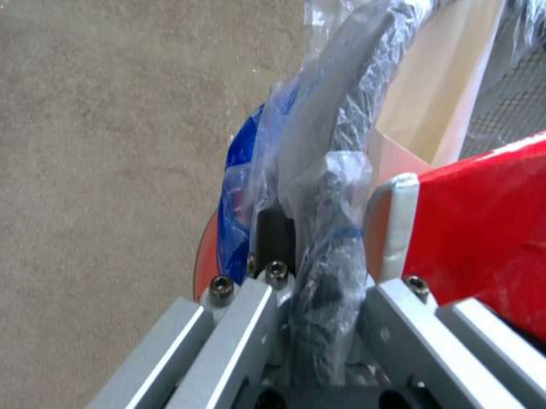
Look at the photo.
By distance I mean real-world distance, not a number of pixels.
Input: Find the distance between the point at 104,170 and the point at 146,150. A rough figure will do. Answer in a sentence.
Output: The segment joining the point at 104,170 and the point at 146,150 has a length of 7 cm.
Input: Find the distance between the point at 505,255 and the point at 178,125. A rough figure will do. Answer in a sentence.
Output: The segment joining the point at 505,255 and the point at 178,125 has a length of 52 cm.
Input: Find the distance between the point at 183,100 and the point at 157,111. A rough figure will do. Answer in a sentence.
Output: The segment joining the point at 183,100 and the point at 157,111 has a length of 6 cm.
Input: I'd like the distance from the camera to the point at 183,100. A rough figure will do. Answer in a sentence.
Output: The point at 183,100 sits 55 cm from the camera.
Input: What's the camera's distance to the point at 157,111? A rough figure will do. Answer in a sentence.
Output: The point at 157,111 has a depth from the camera of 52 cm.
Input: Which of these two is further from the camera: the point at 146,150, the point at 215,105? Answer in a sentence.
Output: From the camera's viewpoint, the farther of the point at 146,150 and the point at 215,105 is the point at 215,105.
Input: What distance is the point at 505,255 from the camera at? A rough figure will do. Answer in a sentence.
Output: The range from the camera to the point at 505,255 is 11 cm.
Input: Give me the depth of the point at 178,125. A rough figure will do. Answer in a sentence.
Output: Measured from the camera, the point at 178,125 is 53 cm away.
